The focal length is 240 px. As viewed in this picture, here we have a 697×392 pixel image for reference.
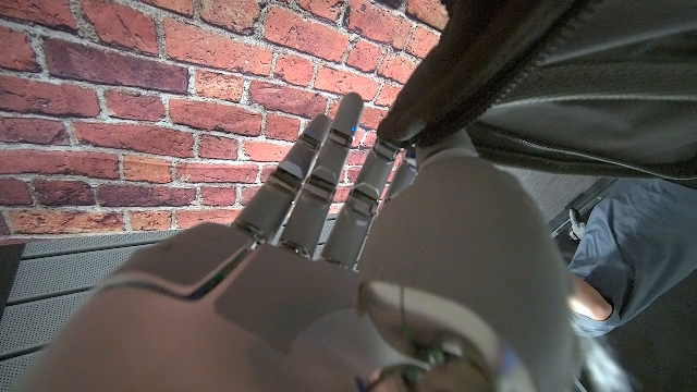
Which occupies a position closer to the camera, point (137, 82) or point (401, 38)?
point (137, 82)

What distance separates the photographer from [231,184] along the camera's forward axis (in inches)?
25.84

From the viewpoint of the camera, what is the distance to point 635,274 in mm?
1033

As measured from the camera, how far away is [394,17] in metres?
0.556

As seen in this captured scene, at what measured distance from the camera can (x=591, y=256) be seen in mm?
1139

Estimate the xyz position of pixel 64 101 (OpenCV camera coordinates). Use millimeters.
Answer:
(-505, -167, 425)

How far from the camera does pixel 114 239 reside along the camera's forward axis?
3.882ft

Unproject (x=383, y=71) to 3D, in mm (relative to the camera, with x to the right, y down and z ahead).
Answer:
(82, -325, 636)

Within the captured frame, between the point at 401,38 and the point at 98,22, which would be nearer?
the point at 98,22

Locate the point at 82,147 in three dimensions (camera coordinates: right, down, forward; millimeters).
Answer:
(-539, -106, 482)

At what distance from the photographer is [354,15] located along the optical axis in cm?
51.6

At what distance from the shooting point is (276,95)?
56.7 centimetres

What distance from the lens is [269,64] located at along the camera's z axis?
1.691 ft

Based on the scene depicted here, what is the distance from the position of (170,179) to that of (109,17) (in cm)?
29.9

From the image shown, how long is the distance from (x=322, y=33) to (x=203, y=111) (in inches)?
11.88

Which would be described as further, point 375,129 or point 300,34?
point 375,129

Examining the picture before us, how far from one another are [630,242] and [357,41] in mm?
1372

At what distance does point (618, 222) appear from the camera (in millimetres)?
1080

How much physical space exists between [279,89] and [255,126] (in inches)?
4.00

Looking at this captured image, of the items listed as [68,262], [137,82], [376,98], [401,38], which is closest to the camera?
[137,82]

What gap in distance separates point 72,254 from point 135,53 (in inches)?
46.60

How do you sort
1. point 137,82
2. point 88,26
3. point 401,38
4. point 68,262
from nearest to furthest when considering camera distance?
point 88,26 < point 137,82 < point 401,38 < point 68,262

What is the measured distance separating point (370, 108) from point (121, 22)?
1.723 ft
